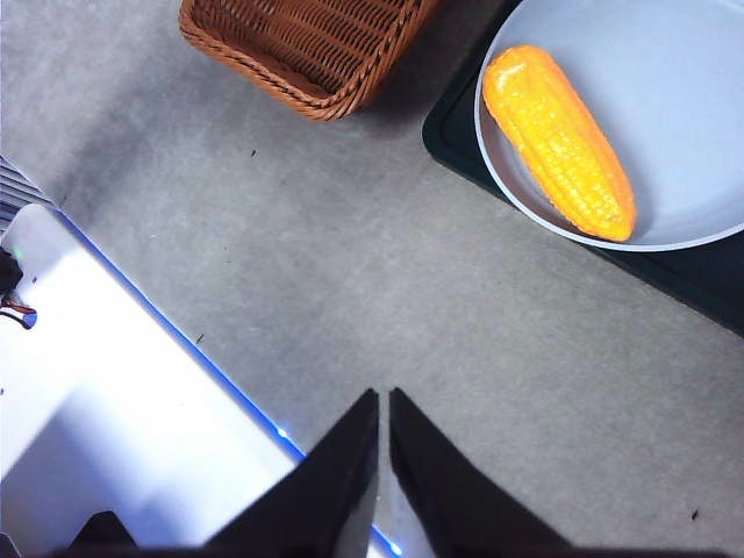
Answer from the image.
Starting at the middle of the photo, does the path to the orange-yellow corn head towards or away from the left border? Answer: away from
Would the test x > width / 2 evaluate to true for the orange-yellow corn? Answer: yes
